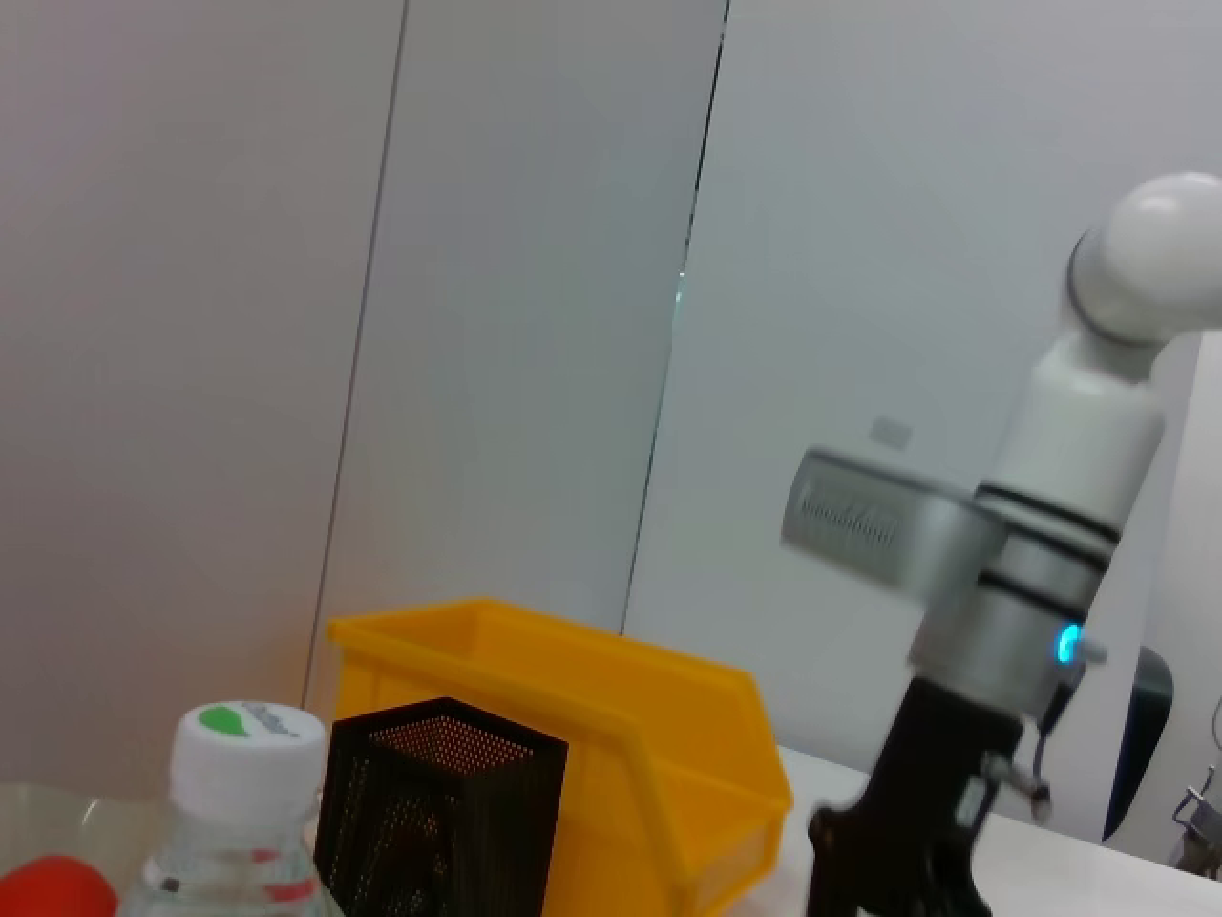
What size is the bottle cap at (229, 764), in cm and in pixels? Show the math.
True size ≈ 3.1 cm
Edges: (172, 764), (321, 764)
Size in the image = 321 − 172 = 149 px
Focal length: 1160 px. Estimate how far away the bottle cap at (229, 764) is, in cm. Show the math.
Distance from the camera = focal length × true size / size in the image = 1160 × 3.1 / 149 = 24.1 cm
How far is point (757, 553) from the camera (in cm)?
96.1
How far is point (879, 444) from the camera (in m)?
0.92
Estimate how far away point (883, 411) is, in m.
0.92
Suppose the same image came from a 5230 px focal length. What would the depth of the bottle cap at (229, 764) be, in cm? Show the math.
Distance from the camera = focal length × true size / size in the image = 5230 × 3.1 / 149 = 108.8 cm
